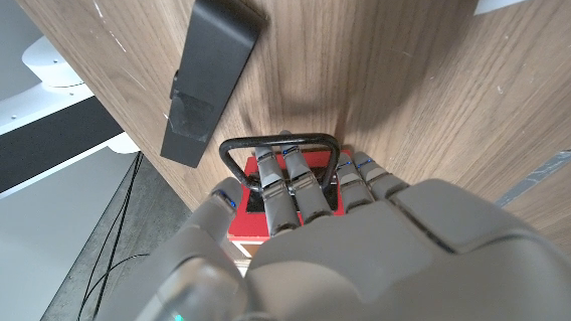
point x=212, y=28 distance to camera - 136 mm
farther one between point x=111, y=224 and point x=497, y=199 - point x=111, y=224
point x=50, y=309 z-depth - 943 mm
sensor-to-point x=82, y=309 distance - 943 mm
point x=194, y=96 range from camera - 175 mm
